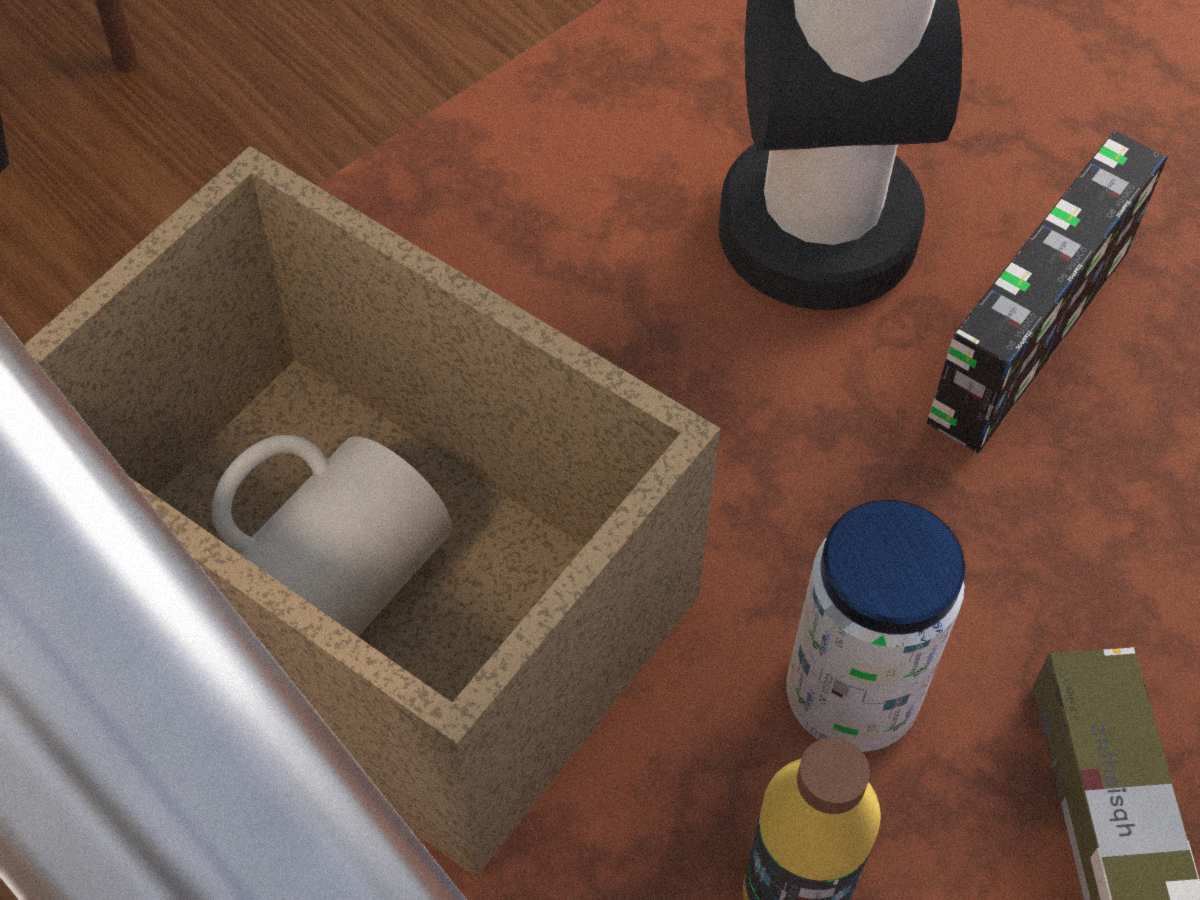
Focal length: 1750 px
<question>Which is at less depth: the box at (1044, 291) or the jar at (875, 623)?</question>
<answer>The jar.</answer>
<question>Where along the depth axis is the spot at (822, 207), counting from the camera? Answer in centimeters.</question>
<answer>104.0 centimeters.</answer>
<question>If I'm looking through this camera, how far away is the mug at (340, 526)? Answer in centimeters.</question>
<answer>90.5 centimeters.</answer>
